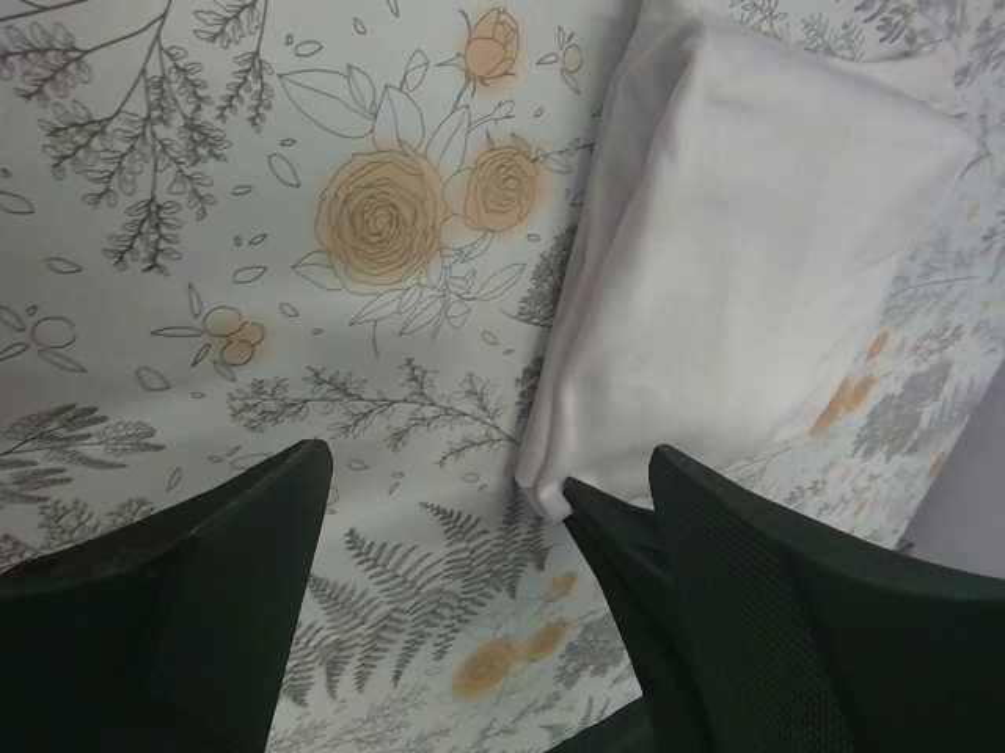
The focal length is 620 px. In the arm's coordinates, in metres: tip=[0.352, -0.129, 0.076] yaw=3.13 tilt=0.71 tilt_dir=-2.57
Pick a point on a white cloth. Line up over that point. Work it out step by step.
White cloth: pixel (770, 173)
Where the gripper would land: (373, 362)
Offset right in the picture ≈ 0.146 m
Offset up in the picture ≈ 0.048 m
Picture right, in the arm's axes = (cos(yaw), sin(yaw)) = (cos(3.13), sin(3.13)) = (-1.000, 0.012)
Picture up, in the arm's axes = (-sin(yaw), cos(yaw)) = (-0.012, -1.000)
Move = offset right × picture right + offset up × picture up = 0.146 × (-1.000, 0.012) + 0.048 × (-0.012, -1.000) = (-0.147, -0.046) m
New position = tip + move = (0.352, -0.129) + (-0.147, -0.046) = (0.205, -0.175) m
Length of the move = √((-0.147)² + (-0.046)²) = 0.154 m
Lined up before the move (within 0.02 m)? 0.154 ≥ 0.02, so no
